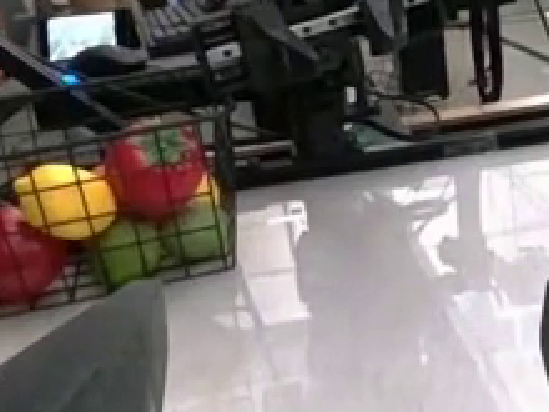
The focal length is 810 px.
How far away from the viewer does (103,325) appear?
9.0 cm

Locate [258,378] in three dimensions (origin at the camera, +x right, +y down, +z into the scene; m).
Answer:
(-0.009, 0.096, 0.457)

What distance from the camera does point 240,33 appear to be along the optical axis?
581 mm

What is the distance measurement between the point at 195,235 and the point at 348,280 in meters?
0.127

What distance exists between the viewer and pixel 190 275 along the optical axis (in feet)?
1.947

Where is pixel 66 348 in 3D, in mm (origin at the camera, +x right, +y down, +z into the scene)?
(-21, 15, 84)

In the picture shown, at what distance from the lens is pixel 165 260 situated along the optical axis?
2.027 ft

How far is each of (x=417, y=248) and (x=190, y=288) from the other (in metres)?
0.165

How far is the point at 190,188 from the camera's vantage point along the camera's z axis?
604mm

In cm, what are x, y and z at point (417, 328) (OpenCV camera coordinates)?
(8.5, 7.2, 48.3)

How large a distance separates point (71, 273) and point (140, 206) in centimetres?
7.9

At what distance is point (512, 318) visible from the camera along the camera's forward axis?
1.575ft

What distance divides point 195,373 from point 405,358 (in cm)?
12.0

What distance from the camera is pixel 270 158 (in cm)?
79.1

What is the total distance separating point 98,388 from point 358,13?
0.531 metres

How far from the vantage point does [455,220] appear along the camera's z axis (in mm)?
621

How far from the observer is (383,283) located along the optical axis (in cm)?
54.4
